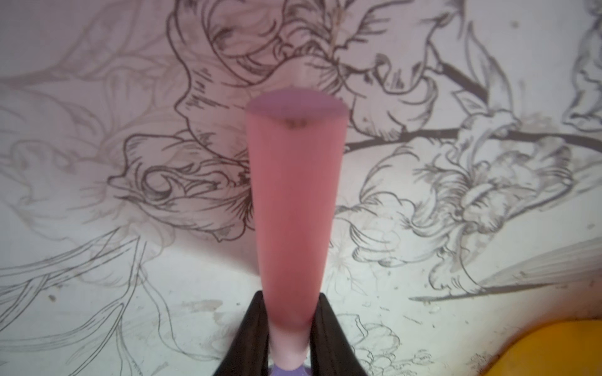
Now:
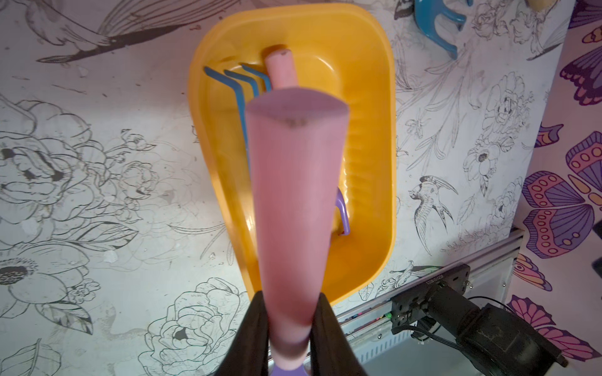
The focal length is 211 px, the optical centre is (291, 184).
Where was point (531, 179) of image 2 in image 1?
out of view
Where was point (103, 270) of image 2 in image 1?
out of view
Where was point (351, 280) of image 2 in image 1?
out of view
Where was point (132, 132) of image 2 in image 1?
[427, 352]
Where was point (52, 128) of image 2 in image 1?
[371, 343]
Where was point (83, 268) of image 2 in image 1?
out of view
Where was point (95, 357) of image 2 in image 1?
out of view
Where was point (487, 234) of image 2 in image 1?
out of view
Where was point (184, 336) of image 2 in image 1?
out of view
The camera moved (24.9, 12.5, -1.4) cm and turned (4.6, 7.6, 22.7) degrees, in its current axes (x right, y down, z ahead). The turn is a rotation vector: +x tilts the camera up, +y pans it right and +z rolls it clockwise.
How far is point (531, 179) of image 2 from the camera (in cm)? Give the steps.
In image 1: out of view, so can't triangulate
Estimated depth ≈ 45.4 cm
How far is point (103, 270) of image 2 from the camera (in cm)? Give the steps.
In image 1: out of view, so can't triangulate
Estimated depth ≈ 19.2 cm
